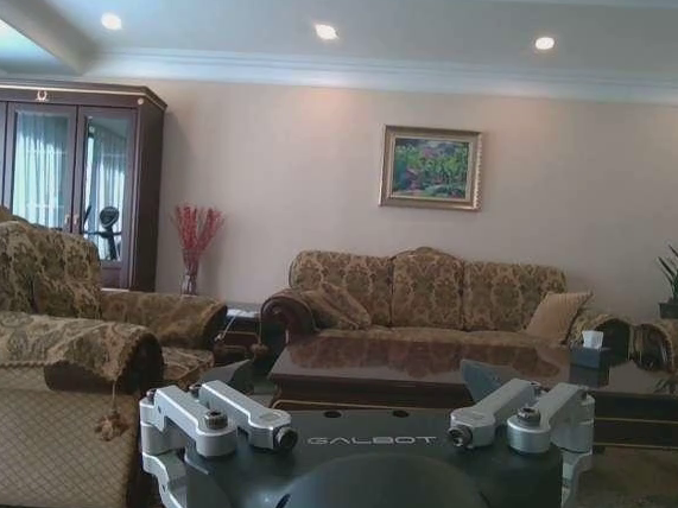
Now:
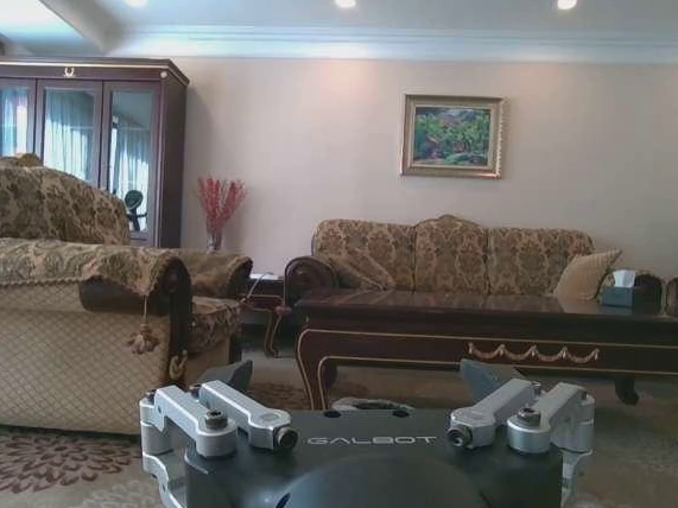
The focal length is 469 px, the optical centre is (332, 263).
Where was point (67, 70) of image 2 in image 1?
[39, 94]
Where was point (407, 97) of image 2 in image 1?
[387, 128]
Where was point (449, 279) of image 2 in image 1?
[425, 313]
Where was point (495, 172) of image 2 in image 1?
[473, 205]
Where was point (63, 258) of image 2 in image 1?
[28, 339]
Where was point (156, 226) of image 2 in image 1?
[131, 252]
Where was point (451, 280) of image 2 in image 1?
[427, 314]
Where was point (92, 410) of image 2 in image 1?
[57, 487]
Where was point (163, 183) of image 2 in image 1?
[138, 208]
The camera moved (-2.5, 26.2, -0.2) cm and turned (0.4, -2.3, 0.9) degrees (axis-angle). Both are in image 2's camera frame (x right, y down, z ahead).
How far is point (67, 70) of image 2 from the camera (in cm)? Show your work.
Match in image 1: (39, 94)
Lens distortion: small
Without the rotation = (39, 94) rotated by (-0.4, 2.3, -0.9) degrees = (63, 106)
Parallax in y = 106 - 70 = 36 px
Pixels from centre = 106 - 263 = -157 px
Depth = (focal length × move down - pixels from centre × move ahead) / parallax = (469 × 26.2 - (-157) × (-0.2)) / 36 = (12287.8 - 31.4) / 36 = 12256.4 / 36 = 340.5 cm
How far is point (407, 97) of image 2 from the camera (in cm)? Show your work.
Match in image 1: (387, 128)
Lens distortion: small
Without the rotation = (387, 128) rotated by (-0.4, 2.3, -0.9) degrees = (404, 130)
Parallax in y = 130 - 97 = 33 px
Pixels from centre = 130 - 263 = -133 px
Depth = (focal length × move down - pixels from centre × move ahead) / parallax = (469 × 26.2 - (-133) × (-0.2)) / 33 = (12287.8 - 26.6) / 33 = 12261.2 / 33 = 371.6 cm
